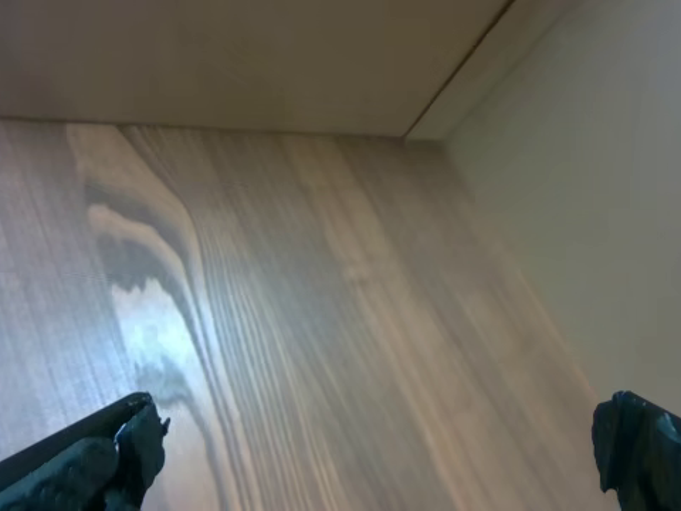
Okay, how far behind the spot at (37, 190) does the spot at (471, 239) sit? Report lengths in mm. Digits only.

313

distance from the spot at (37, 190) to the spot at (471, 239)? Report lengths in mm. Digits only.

619

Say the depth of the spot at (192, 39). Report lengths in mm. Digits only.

515

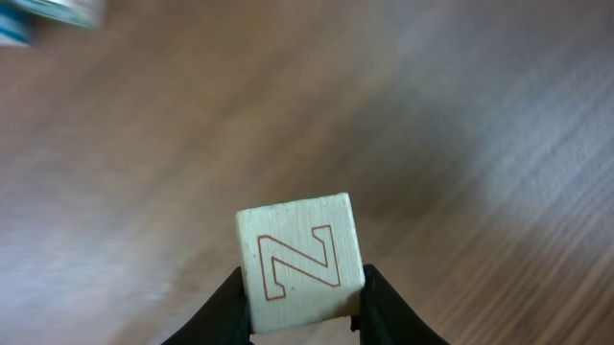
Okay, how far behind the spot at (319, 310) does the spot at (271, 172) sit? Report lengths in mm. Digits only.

109

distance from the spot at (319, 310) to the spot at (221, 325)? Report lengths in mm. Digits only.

26

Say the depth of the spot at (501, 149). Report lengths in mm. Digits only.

217

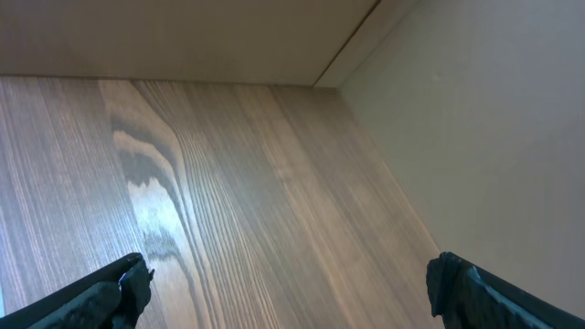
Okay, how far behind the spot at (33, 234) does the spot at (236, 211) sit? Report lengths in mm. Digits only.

159

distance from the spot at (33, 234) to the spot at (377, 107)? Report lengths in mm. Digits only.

784

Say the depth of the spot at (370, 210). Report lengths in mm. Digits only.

703

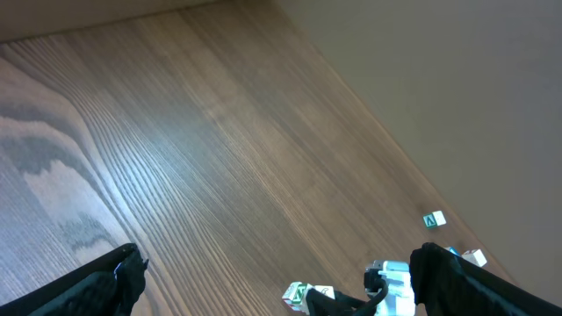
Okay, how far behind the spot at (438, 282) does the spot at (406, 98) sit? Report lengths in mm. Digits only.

566

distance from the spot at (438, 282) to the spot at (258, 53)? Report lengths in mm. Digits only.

642

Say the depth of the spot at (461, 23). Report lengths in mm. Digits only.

511

